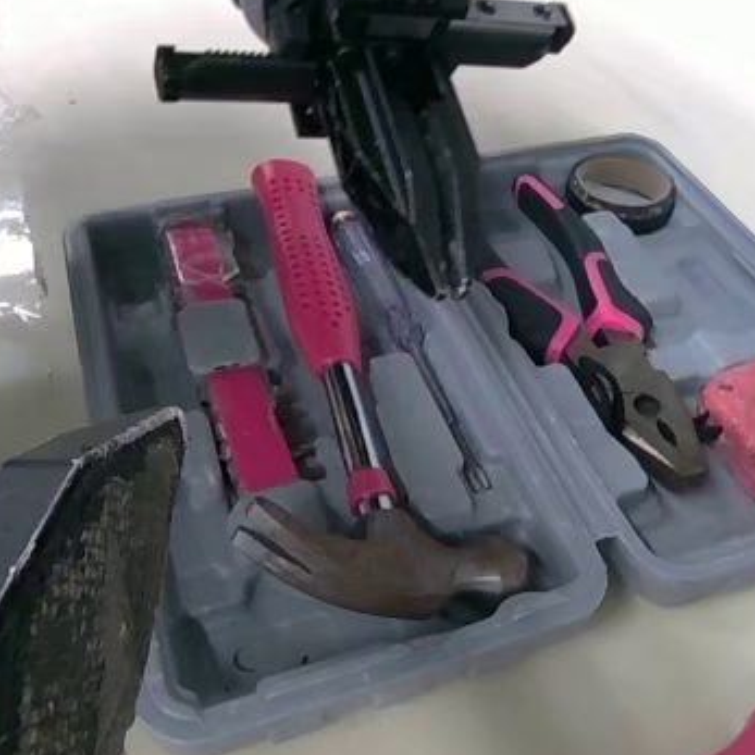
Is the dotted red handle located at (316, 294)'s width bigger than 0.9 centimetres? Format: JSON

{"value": true}

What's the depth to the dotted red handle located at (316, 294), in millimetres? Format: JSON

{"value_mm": 275}

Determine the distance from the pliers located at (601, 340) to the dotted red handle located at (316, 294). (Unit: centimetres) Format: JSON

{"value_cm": 9.5}

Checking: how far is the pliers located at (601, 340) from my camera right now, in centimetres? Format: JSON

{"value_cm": 28.2}

